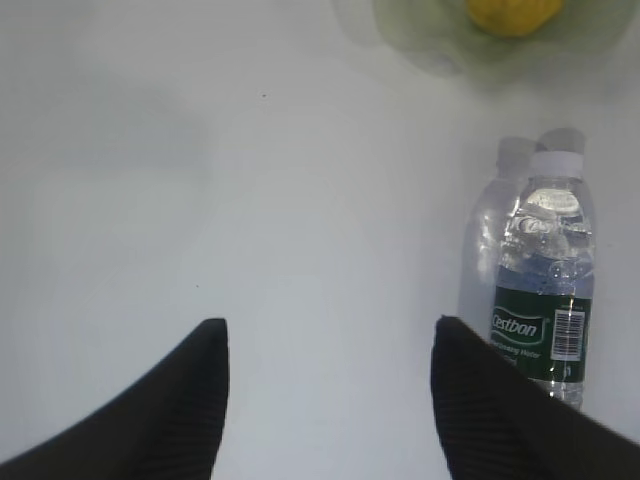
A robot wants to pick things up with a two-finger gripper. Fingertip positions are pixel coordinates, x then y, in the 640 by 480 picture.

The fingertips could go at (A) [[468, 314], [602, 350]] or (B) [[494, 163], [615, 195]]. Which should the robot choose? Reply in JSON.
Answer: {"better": "A", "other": "off_balance"}

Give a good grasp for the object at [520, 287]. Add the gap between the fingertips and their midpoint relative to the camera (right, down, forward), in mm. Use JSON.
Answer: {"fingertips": [[484, 263], [601, 277]], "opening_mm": 77, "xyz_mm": [152, 32, 341]}

